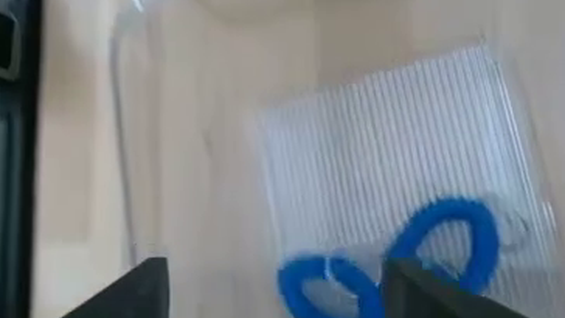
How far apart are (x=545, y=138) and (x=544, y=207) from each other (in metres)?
0.029

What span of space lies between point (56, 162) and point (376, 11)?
0.687ft

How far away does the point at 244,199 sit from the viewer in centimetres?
26.4

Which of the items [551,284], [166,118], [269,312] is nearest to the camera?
[551,284]

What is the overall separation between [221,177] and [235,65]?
6.2cm

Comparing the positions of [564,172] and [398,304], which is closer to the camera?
[398,304]

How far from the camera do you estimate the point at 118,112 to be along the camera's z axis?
0.300m

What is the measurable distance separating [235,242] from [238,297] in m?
0.028

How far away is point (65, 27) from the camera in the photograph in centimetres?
32.5

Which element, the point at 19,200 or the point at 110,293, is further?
the point at 19,200

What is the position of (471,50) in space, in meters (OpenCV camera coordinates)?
(0.085, -0.049, 0.243)

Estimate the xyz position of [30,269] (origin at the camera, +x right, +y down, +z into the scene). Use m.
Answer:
(-0.160, 0.069, 0.299)

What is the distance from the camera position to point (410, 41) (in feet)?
0.828

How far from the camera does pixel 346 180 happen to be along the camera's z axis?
24.9cm

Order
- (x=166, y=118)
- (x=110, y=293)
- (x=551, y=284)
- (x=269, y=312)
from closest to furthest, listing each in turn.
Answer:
(x=110, y=293)
(x=551, y=284)
(x=269, y=312)
(x=166, y=118)

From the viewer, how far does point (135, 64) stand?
0.989 ft

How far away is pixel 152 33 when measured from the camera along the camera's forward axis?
0.301 meters

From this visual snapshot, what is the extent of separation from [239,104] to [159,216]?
0.253 ft

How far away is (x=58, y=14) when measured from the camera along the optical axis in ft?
1.079

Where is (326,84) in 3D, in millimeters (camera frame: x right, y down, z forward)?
(21, -37, 262)

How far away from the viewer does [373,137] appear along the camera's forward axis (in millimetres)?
250

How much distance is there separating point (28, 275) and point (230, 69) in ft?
0.590
